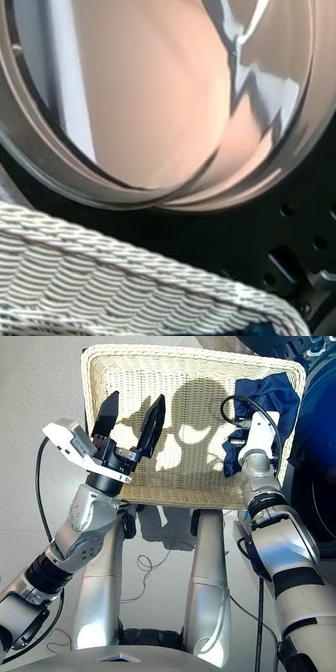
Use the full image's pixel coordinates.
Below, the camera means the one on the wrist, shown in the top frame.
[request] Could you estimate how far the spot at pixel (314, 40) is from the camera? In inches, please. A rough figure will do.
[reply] 12 inches
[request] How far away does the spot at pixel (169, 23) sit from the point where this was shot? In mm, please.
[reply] 343 millimetres
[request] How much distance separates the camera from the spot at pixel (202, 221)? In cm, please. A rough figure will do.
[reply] 41 centimetres
